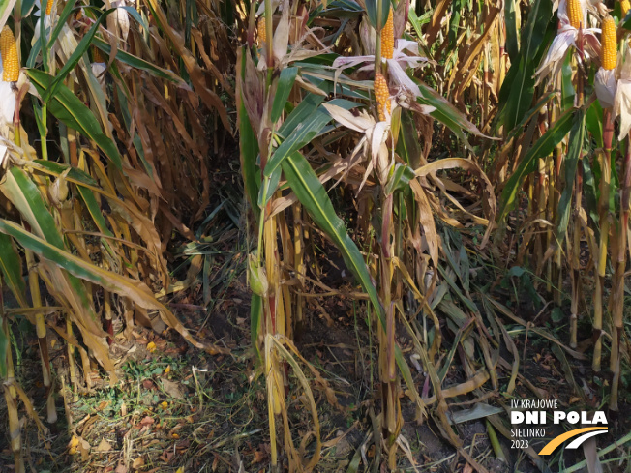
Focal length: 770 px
The spot at pixel (314, 330) and the spot at pixel (11, 168): which of them is farther from the lens?
Answer:
the spot at pixel (314, 330)
From where this photo was taken, how far away is the green leaf near (329, 221)?
Answer:
~2.00 m
Distance of the spot at pixel (605, 64) from the lens?
Answer:
~2.21 m
What's the distance from my viewpoint to the spot at pixel (141, 350)?
Answer:
~2.88 m
What's the straight distance from the green leaf near (329, 221) over to the spot at pixel (605, 64)?
Answer:
~0.94 m
